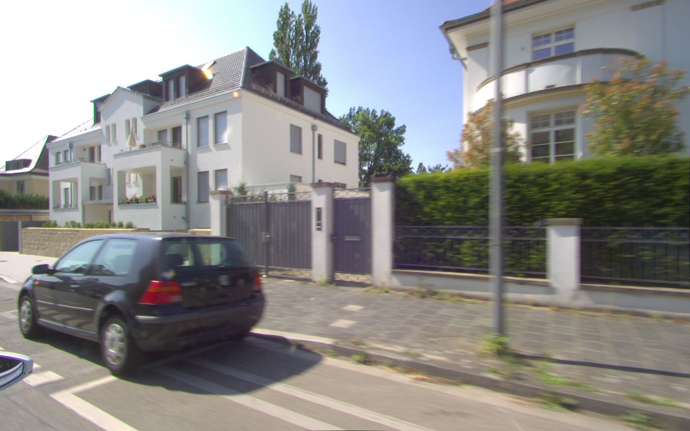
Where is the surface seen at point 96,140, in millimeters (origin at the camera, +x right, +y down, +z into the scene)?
(-18470, -5846, 26213)

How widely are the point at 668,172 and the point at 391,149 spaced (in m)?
41.0

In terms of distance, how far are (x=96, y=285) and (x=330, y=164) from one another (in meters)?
21.5

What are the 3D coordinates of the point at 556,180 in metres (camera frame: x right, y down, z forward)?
(3.56, -0.68, 5.96)

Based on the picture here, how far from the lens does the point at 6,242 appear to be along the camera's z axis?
779 inches

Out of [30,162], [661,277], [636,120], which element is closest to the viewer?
[661,277]

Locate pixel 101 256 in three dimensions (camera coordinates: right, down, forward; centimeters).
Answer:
(-288, 39, 416)

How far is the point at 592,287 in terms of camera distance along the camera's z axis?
5480mm

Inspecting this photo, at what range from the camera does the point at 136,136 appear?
21538mm

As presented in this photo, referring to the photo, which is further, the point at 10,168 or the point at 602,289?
the point at 10,168

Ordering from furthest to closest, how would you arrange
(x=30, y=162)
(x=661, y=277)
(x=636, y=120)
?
(x=30, y=162) > (x=636, y=120) > (x=661, y=277)

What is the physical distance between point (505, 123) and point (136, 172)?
2356cm

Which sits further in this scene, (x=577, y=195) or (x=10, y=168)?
(x=10, y=168)

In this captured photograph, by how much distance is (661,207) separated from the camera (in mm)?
5437

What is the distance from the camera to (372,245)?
7.62 meters

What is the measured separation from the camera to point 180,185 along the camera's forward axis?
72.0ft

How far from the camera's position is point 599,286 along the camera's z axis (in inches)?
215

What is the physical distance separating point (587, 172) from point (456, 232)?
7.51ft

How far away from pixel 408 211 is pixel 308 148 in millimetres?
16325

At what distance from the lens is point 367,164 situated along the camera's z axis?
46.1m

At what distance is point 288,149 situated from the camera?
20964 millimetres

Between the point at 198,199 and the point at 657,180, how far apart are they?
1973 cm

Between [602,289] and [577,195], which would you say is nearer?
[602,289]
